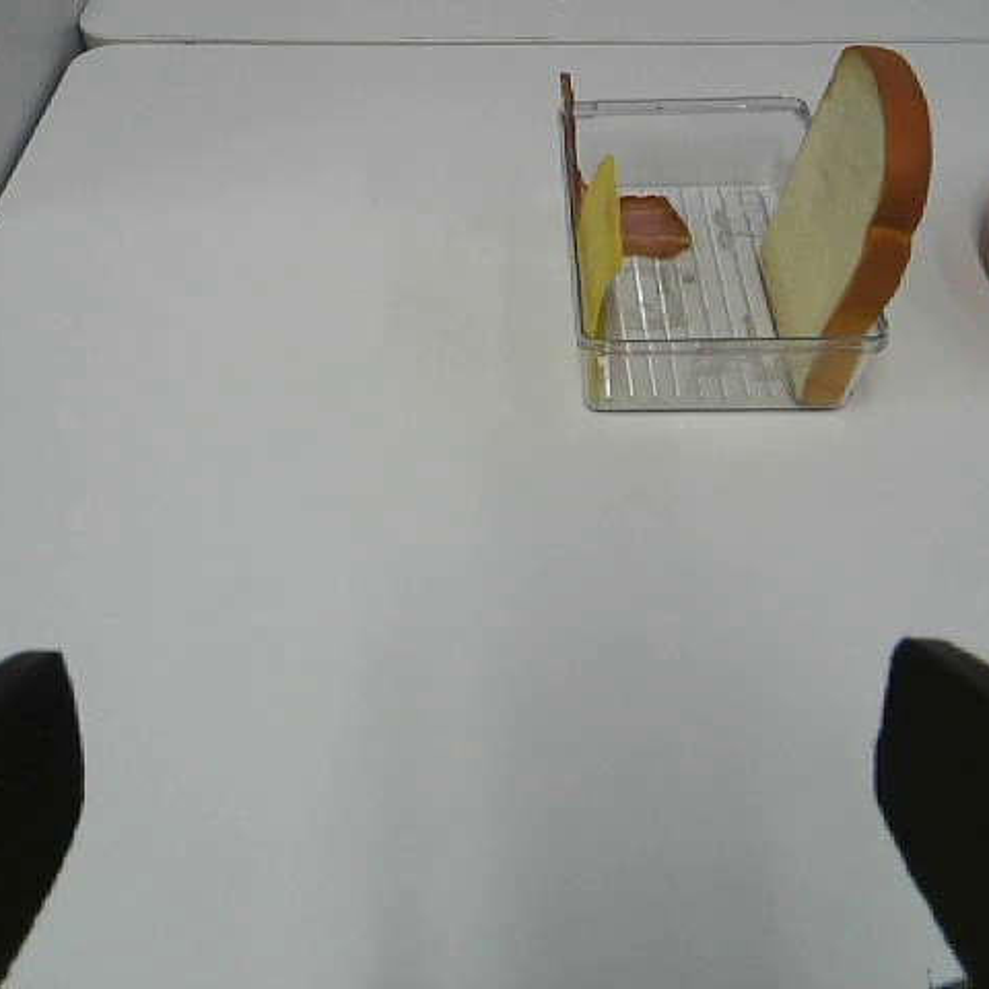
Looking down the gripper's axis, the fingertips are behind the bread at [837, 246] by 0.34 metres.
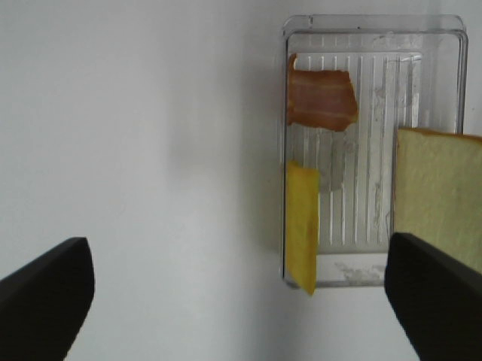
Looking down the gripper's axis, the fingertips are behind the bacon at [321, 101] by 0.22 metres.
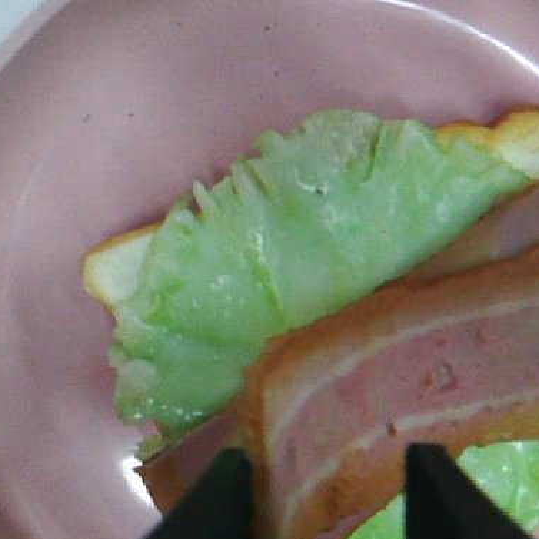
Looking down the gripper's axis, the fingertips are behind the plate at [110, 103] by 0.08 metres.
